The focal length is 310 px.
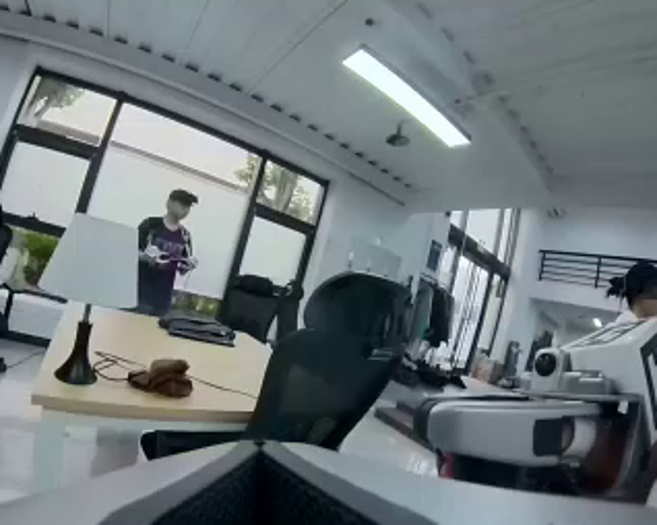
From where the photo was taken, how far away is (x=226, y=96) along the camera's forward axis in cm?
279.5

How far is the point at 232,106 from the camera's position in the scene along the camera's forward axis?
9.318 feet

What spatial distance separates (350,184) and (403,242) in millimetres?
1225

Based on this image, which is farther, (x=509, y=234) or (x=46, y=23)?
(x=509, y=234)

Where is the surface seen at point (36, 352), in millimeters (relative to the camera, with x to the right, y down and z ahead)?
(-2402, 739, 1813)

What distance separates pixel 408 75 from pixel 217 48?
5.114ft

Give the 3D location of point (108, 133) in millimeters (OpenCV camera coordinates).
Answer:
(-2063, -1325, 2447)

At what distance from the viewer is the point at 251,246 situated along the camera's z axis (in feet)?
11.41

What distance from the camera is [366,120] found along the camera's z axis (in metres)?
3.07

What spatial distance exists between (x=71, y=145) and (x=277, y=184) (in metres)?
2.28

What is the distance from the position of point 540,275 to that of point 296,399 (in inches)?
247.03

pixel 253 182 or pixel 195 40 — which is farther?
pixel 253 182

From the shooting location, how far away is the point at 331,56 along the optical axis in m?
2.26

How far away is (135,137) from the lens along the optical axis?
2.65m

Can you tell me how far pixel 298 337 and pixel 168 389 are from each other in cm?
34.0

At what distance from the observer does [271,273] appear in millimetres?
3655

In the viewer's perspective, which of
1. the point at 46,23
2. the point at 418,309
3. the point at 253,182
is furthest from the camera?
the point at 418,309

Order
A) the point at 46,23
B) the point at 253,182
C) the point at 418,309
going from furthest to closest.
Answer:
the point at 418,309, the point at 253,182, the point at 46,23

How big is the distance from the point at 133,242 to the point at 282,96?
283.1cm

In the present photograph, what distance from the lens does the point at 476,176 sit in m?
3.58

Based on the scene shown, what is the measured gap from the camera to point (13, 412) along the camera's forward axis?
3.420 feet

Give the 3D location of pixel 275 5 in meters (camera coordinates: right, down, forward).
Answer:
(-0.265, -1.753, 1.792)

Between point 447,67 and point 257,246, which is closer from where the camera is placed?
point 447,67
